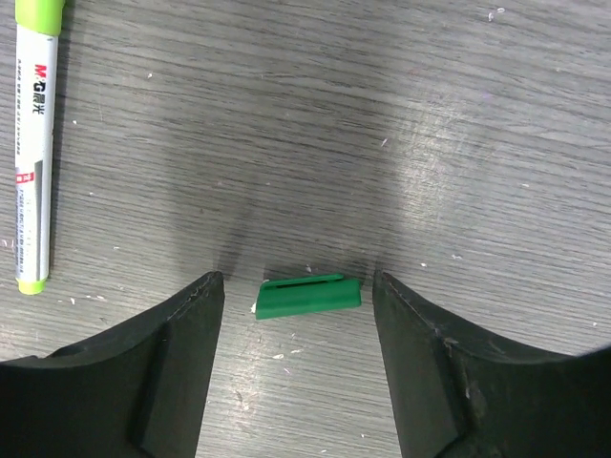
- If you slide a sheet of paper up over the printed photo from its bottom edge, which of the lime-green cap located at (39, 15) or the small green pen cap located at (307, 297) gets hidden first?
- the small green pen cap
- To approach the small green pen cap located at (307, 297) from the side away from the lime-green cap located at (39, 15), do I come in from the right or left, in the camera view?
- right
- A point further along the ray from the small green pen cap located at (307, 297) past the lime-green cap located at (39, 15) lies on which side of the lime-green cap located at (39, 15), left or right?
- left
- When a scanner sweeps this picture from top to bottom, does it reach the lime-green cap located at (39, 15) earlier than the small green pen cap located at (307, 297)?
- yes
